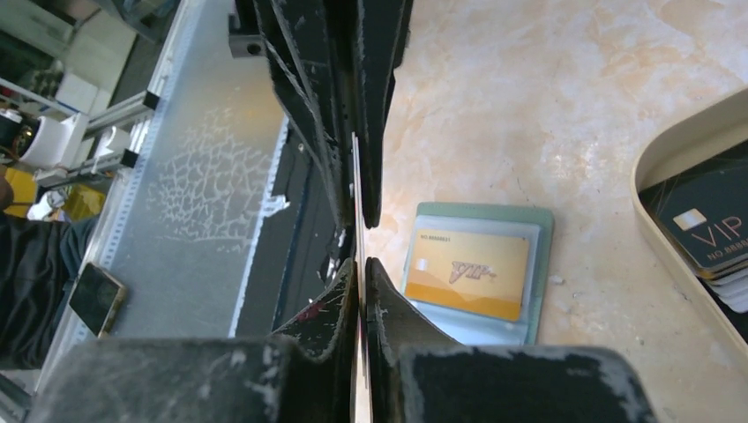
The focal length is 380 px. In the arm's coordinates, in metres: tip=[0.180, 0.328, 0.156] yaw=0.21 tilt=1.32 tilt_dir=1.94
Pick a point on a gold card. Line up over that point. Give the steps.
Gold card: pixel (466, 272)
Going straight down, the gripper lands at: (475, 312)
Gap right in the image ~ -0.003 m
Gap up in the image ~ 0.027 m
Image right, in the arm's axes = (cos(yaw), sin(yaw)) = (cos(0.21), sin(0.21)) = (0.978, 0.208)
Image up, in the arm's axes = (-sin(yaw), cos(yaw)) = (-0.208, 0.978)
Move = gap right * image right + gap up * image up = -0.003 * (0.978, 0.208) + 0.027 * (-0.208, 0.978) = (-0.009, 0.026) m
New position = tip + move = (0.180, 0.328) + (-0.009, 0.026) = (0.171, 0.354) m
Distance to move = sqrt((-0.009)**2 + 0.026**2) = 0.028 m
Lined up before the move (within 0.02 m)? 0.028 >= 0.02, so no
